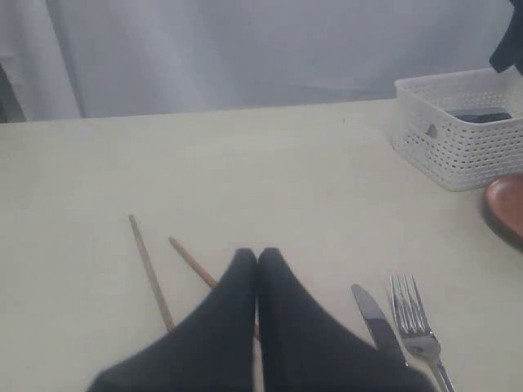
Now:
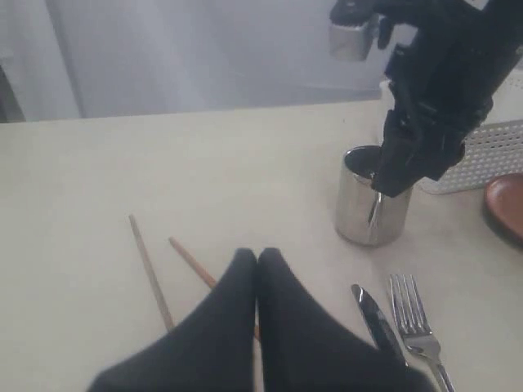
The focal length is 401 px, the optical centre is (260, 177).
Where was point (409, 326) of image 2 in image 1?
[409, 326]
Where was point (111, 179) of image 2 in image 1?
[111, 179]
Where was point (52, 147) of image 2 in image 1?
[53, 147]
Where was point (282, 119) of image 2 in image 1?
[282, 119]
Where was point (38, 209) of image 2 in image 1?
[39, 209]
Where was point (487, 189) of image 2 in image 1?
[487, 189]
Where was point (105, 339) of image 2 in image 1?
[105, 339]
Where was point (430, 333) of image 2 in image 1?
[430, 333]
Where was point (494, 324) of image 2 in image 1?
[495, 324]
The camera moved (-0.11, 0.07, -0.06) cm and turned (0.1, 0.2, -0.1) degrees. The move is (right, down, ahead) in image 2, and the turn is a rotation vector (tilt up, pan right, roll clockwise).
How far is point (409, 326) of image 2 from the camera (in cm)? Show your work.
Same point in image 1: (409, 326)
Lens distortion: small
Corrected for the turn = (409, 326) rotated by (-0.1, -0.2, 0.1) degrees = (407, 327)
Shift in x = 407 - 409 = -2 px, too small to triangulate
Depth ≈ 31.7 cm
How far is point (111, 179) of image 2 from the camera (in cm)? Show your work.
Same point in image 1: (111, 179)
Lens distortion: small
Corrected for the turn = (111, 179) rotated by (-0.1, -0.2, 0.1) degrees = (109, 179)
Shift in x = 109 - 111 = -2 px, too small to triangulate
Depth ≈ 49.9 cm
